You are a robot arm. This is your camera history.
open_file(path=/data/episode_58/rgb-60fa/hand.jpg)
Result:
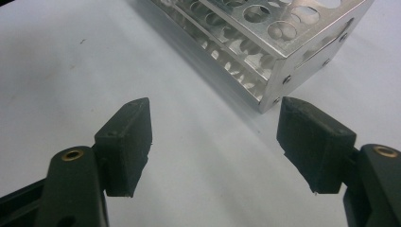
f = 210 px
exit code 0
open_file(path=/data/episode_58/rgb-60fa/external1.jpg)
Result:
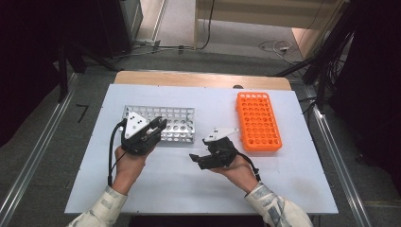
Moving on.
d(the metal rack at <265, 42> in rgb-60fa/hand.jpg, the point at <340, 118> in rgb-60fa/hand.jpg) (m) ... 0.109
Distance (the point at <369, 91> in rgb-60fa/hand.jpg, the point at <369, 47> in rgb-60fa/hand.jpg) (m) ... 0.058
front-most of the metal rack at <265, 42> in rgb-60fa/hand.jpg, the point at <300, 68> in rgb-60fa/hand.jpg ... metal rack at <265, 42> in rgb-60fa/hand.jpg
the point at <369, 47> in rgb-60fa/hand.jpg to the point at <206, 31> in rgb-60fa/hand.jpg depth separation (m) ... 0.031
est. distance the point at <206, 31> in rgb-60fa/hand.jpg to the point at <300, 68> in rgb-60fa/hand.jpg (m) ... 0.085
